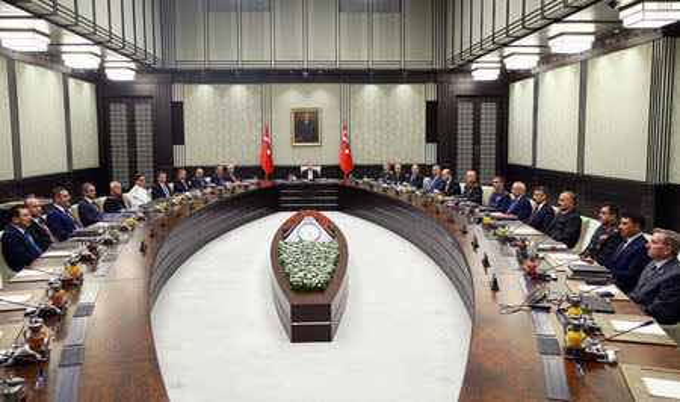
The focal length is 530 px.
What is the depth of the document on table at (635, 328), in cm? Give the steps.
Edges: (611, 325), (662, 329)
Actual size ≈ 27.0 cm
Size in the image = √((662 - 611)² + (329 - 325)²) = 51 px
Depth = focal length · actual size / size in the image = 530 · 27.0 / 51 = 280.6 cm
